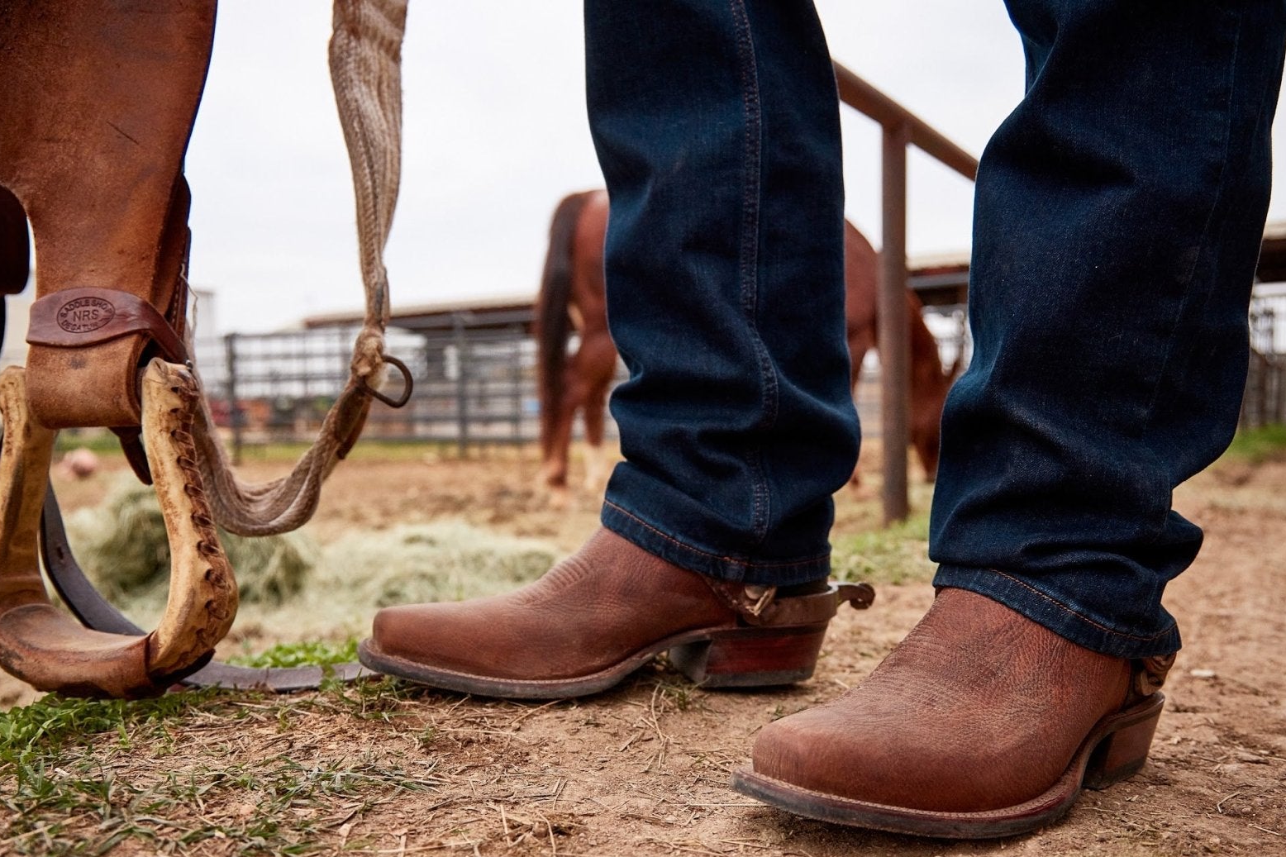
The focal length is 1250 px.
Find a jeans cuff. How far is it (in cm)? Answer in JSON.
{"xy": [1059, 613], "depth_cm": 74.8}
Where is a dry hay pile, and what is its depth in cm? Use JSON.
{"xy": [302, 568], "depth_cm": 201.3}
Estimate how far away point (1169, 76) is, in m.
0.717
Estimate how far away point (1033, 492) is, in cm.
75.3
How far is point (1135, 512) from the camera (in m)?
0.743
